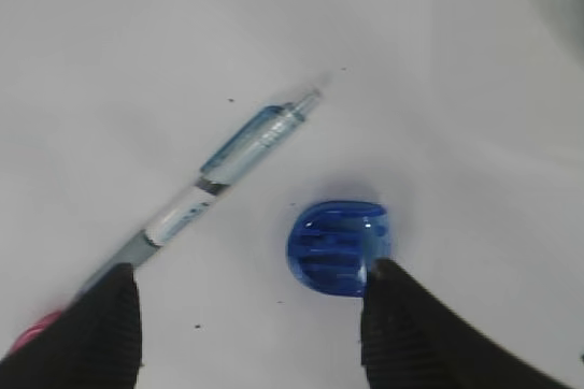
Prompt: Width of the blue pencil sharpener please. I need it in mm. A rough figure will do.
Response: Approximately 42 mm

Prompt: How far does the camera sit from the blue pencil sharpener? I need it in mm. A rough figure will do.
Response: Approximately 213 mm

